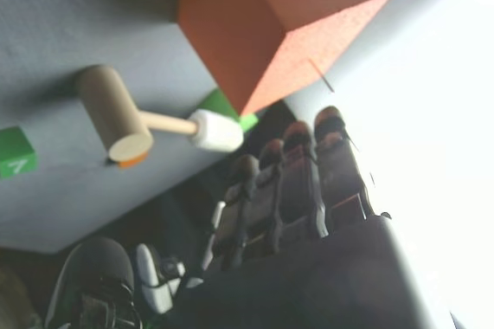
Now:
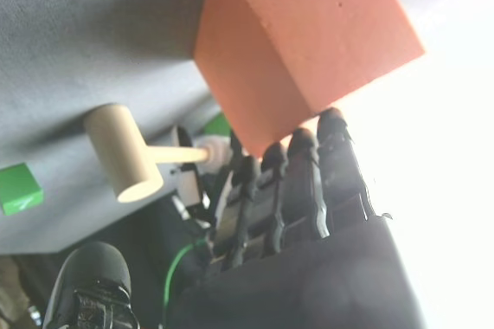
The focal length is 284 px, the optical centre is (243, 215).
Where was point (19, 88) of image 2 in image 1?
[13, 32]
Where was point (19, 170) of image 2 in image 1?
[13, 133]
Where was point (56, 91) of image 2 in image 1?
[48, 41]
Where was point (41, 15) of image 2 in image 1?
out of view
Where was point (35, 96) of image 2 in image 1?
[28, 44]
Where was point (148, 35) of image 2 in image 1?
out of view
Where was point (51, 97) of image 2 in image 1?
[43, 47]
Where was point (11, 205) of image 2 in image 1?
[6, 165]
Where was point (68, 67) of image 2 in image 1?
[59, 14]
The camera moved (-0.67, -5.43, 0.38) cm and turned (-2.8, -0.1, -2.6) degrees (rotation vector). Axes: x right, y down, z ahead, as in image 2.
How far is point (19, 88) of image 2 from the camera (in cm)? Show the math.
Match in image 1: (13, 32)
Lens distortion: too large to triangulate
Depth ≈ 16.1 cm
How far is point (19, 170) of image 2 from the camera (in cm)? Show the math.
Match in image 1: (13, 133)
Lens distortion: small
Without the rotation = (13, 133) rotated by (2.8, 0.1, 2.6) degrees = (14, 107)
Parallax in y = 107 - 170 = -63 px
Pixels from centre = 107 - 215 = -108 px
Depth = (focal length × move down - pixels from centre × move ahead) / parallax = (284 × (-5.43) - (-108) × 0.38) / (-63) = (-1542.12 - (-41.04)) / (-63) = -1501.08 / (-63) = 23.8 cm
